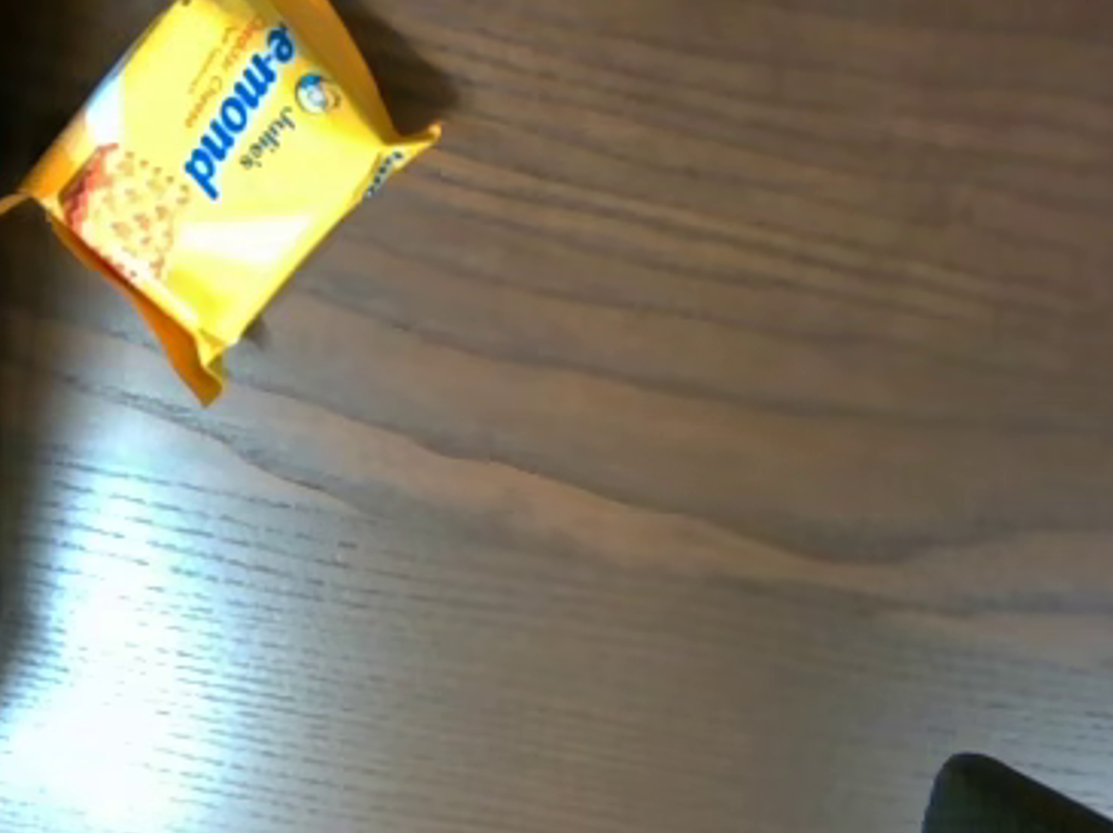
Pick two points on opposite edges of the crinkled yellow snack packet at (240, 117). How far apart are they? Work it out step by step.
Real span ~ 6.8 cm
Endpoints: (106, 274), (332, 10)
Span in the image = sqrt((332 - 106)**2 + (274 - 10)**2) = 348 px
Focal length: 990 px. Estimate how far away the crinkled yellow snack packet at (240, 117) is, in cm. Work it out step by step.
Distance from the camera = focal length * real span / span in the image = 990 * 6.8 / 348 = 19.3 cm
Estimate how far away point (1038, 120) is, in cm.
20.9
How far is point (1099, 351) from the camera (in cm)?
22.8
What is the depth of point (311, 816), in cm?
27.6
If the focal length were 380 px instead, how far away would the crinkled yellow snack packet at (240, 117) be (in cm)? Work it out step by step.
Distance from the camera = focal length * real span / span in the image = 380 * 6.8 / 348 = 7.4 cm
